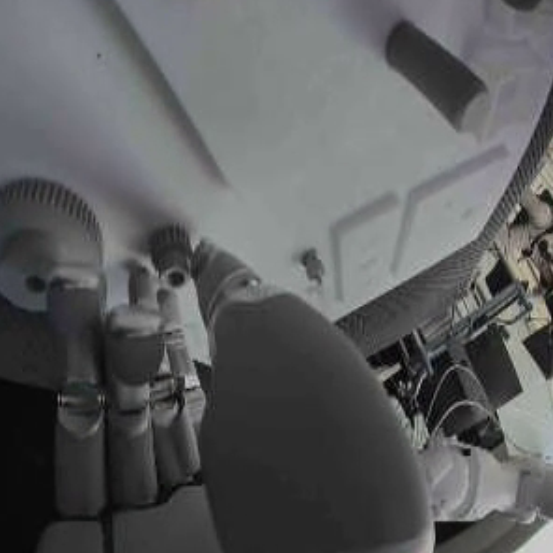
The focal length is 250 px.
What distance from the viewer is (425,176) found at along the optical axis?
0.552 ft

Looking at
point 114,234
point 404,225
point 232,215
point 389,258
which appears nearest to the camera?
point 114,234

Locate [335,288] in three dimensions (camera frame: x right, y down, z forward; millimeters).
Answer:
(59, 9, 250)

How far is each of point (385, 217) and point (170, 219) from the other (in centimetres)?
14.2

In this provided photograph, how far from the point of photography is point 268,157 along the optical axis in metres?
0.104

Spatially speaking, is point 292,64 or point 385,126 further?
point 385,126

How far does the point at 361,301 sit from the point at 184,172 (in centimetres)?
25.9

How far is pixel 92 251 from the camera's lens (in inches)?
3.46

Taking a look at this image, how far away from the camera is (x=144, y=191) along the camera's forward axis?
10.0 centimetres

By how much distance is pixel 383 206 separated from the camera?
0.557 ft

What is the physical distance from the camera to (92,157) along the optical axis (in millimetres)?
78

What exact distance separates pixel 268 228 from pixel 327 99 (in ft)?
0.238

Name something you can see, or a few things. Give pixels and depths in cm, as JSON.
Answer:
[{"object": "knurled gear", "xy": [40, 230], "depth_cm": 6.8}]

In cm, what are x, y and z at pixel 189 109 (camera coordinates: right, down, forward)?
(-2.6, -4.5, 7.4)

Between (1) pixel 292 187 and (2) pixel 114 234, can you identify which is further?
(1) pixel 292 187

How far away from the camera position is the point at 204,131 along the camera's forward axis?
8.2 centimetres

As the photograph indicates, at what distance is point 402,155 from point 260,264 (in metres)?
0.109

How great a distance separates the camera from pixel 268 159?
0.342 feet
